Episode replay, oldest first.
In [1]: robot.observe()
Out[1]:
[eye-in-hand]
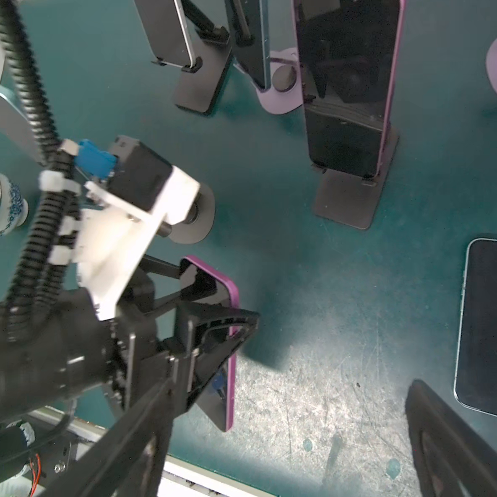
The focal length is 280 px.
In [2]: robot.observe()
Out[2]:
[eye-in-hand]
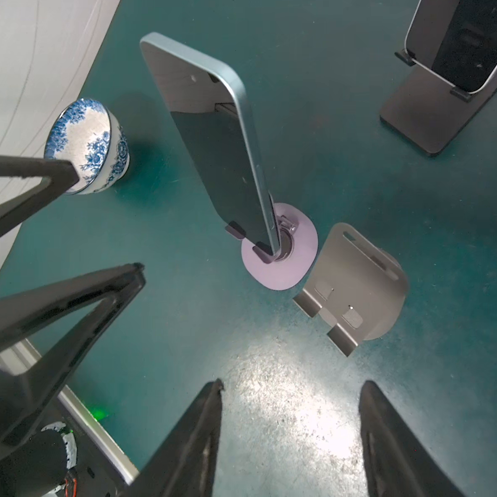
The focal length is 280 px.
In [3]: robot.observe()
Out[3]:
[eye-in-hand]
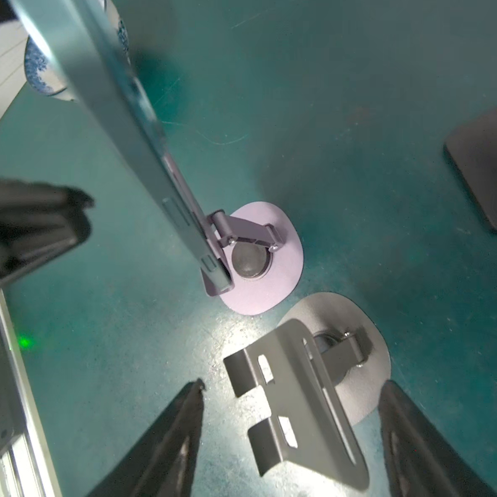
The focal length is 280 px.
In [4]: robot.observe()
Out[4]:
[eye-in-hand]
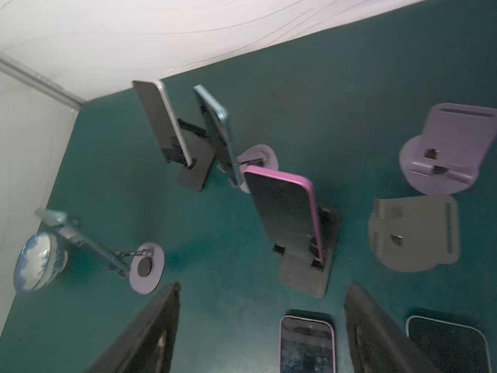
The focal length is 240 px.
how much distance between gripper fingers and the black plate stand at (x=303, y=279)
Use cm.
27 centimetres
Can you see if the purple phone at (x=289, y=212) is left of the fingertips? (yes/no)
no
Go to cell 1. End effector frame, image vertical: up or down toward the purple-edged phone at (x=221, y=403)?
down
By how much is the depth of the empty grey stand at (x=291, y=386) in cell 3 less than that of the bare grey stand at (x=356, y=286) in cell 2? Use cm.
7 centimetres
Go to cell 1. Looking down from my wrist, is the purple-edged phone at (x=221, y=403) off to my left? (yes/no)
yes
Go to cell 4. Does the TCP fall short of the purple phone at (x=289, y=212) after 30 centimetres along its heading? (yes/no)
no
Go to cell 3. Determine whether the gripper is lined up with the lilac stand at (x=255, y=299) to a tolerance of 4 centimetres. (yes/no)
no
